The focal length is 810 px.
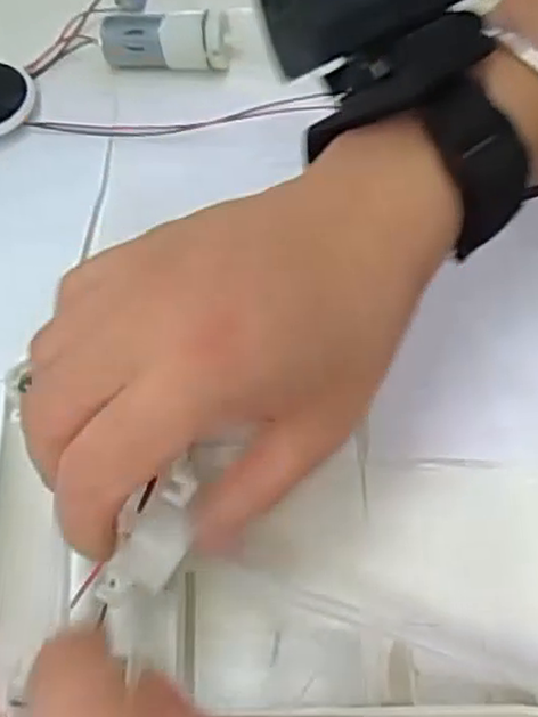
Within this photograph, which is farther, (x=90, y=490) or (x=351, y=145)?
(x=351, y=145)

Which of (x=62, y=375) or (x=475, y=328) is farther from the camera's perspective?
(x=475, y=328)

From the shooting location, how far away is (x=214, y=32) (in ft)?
1.200

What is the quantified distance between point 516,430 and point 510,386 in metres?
0.018

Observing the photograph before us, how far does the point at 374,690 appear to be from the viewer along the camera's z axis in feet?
0.838

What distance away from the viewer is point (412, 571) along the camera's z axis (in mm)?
272

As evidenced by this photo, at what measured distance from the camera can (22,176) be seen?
363 mm

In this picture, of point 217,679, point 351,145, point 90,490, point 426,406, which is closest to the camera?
point 90,490

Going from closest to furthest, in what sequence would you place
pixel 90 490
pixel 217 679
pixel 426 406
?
pixel 90 490, pixel 217 679, pixel 426 406

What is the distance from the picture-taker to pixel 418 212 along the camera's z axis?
0.212 meters

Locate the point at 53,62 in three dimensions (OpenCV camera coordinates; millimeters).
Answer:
(-104, -144, 387)

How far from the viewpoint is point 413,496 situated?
0.282m

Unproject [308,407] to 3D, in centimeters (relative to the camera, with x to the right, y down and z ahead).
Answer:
(1.1, 1.2, 21.1)

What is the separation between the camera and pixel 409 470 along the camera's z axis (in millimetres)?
285

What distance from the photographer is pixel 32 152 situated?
0.367 metres

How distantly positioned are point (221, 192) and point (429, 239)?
0.550 feet

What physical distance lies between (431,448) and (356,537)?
1.63 inches

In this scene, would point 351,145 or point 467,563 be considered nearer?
point 351,145

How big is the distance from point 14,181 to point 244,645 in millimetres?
221

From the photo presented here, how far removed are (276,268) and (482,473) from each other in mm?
120

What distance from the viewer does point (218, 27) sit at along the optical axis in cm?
36.7

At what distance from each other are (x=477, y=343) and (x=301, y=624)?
0.120m

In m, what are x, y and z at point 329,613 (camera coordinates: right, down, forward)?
(0.020, 0.082, 0.268)
